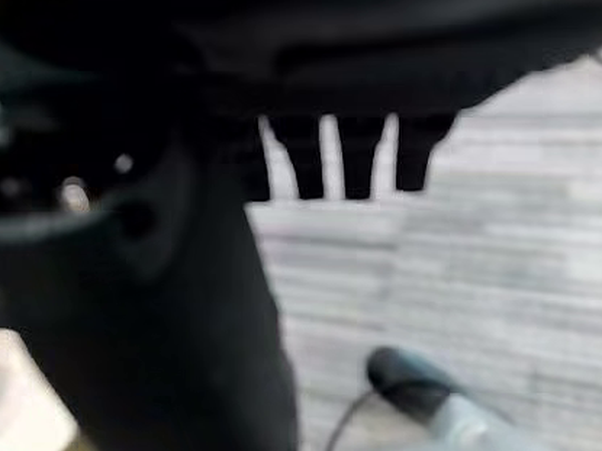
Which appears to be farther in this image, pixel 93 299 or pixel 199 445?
pixel 199 445

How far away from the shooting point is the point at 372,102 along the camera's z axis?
0.221ft

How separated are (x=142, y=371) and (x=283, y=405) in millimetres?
38

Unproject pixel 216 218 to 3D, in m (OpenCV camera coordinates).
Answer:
(-0.013, -0.001, 0.071)

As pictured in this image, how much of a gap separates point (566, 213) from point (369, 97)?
0.574m

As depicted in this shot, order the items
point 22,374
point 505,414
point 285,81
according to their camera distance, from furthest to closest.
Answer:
point 505,414
point 22,374
point 285,81

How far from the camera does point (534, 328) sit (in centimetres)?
51.2

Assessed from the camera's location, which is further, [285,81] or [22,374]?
[22,374]

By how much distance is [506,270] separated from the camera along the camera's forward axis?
0.541m

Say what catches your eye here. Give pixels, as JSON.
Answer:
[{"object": "grey plank floor", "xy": [589, 276]}]

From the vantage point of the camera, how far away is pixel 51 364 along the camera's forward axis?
0.246 ft

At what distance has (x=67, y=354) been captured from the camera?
0.072 meters

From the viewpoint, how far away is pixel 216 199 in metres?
0.070

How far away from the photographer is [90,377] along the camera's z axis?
75 millimetres

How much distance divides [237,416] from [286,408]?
1.7 cm

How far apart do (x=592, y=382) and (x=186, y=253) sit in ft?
1.846

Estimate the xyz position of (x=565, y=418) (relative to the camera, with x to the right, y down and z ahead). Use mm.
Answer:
(295, 216, 475)

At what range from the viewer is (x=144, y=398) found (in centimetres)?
7.8
